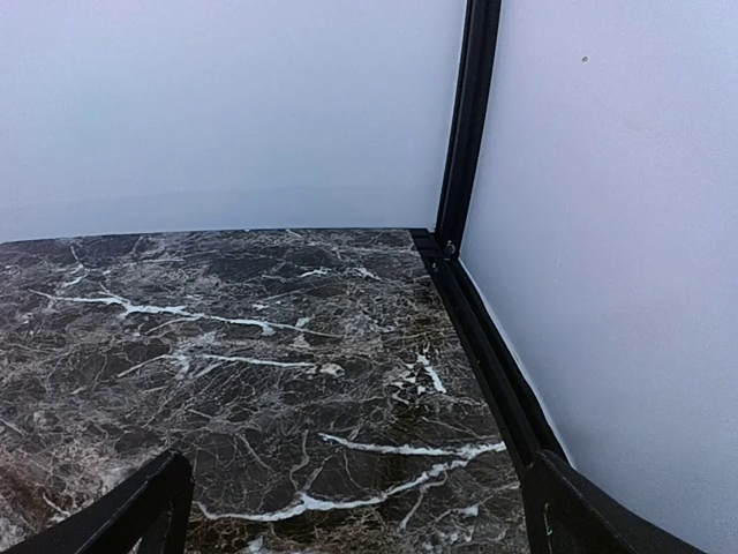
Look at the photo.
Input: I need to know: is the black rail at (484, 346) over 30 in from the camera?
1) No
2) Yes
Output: 1
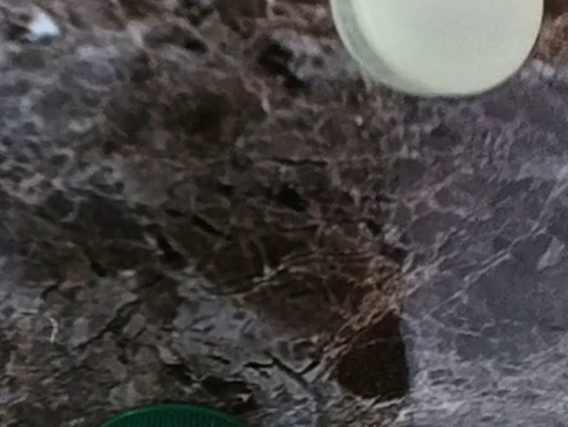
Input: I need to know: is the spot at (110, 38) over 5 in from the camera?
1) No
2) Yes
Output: 1
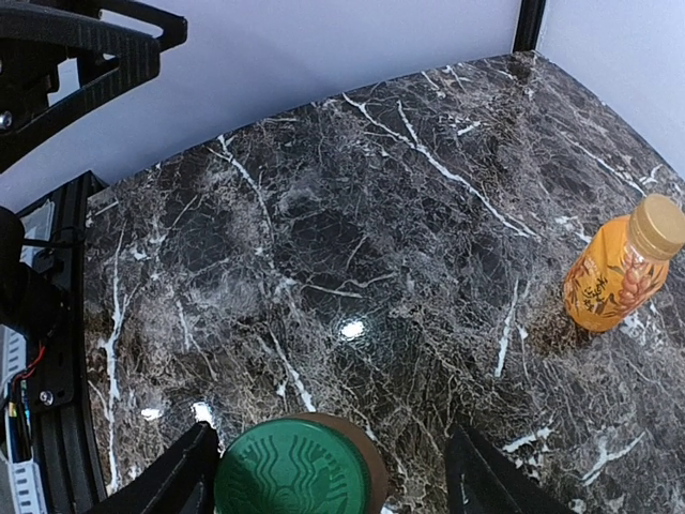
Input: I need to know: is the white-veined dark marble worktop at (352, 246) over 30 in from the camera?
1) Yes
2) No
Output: 2
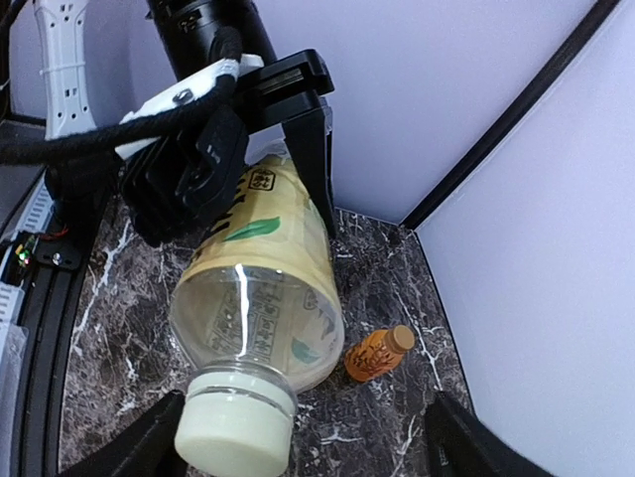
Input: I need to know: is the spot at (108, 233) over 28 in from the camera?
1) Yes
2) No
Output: 2
